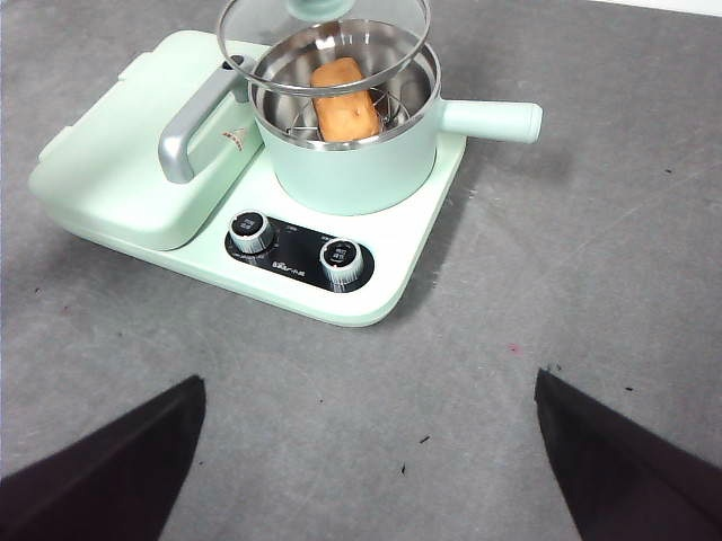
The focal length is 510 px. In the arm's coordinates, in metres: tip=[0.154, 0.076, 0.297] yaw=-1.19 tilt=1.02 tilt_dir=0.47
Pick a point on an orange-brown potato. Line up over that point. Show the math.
Orange-brown potato: pixel (346, 117)
Where the gripper would land: below the image
Gap right in the image: about -0.037 m
Gap up in the image: about 0.287 m
Image right, in the arm's axes = (cos(yaw), sin(yaw)) = (cos(-1.19), sin(-1.19)) = (0.372, -0.928)
Image up, in the arm's axes = (-sin(yaw), cos(yaw)) = (0.928, 0.372)
Move = gap right * image right + gap up * image up = -0.037 * (0.372, -0.928) + 0.287 * (0.928, 0.372) = (0.253, 0.141) m
Target = tip + move = (0.154, 0.076) + (0.253, 0.141) = (0.407, 0.217) m
Length of the move = sqrt(0.253^2 + 0.141^2) = 0.290 m
Lined up to begin with (within 0.02 m)? 0.290 >= 0.02, so no
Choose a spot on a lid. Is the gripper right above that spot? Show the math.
Lid: pixel (307, 34)
Where the gripper would land: below the image
Gap right in the image: about -0.070 m
Gap up in the image: about 0.376 m
Image right, in the arm's axes = (cos(yaw), sin(yaw)) = (cos(-1.19), sin(-1.19)) = (0.372, -0.928)
Image up, in the arm's axes = (-sin(yaw), cos(yaw)) = (0.928, 0.372)
Move = gap right * image right + gap up * image up = -0.070 * (0.372, -0.928) + 0.376 * (0.928, 0.372) = (0.323, 0.205) m
Target = tip + move = (0.154, 0.076) + (0.323, 0.205) = (0.477, 0.281) m
Length of the move = sqrt(0.323^2 + 0.205^2) = 0.383 m
Lined up (within 0.02 m)? 0.383 >= 0.02, so no
